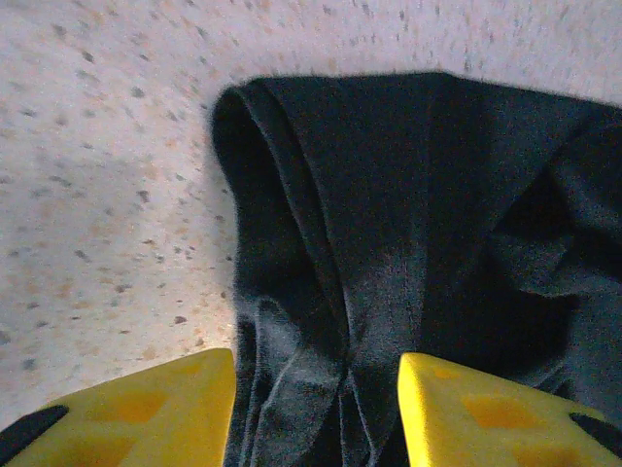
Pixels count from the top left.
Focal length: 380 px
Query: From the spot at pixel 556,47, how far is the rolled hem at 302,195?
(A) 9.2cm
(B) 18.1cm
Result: (B)
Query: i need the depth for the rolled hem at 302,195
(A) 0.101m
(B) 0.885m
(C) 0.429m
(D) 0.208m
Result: (A)
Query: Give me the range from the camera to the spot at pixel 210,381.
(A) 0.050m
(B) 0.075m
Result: (B)
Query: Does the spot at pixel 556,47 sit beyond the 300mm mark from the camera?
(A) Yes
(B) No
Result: (B)
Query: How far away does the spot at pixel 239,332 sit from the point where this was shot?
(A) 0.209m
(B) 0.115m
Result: (B)
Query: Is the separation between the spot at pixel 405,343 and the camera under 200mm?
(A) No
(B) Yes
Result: (B)
